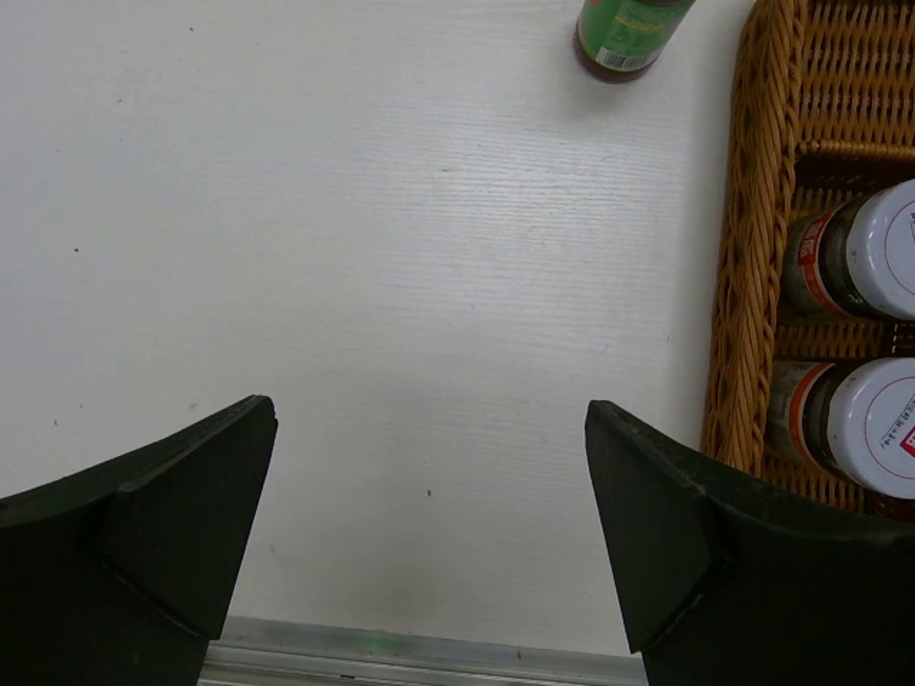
[INFO] fingertip-to-wicker tray at (824, 79) distance: 342 mm
[INFO] the jar at (849, 256) L/R of the gripper: right
[INFO] the jar at (849, 256) distance along gripper axis: 106 mm
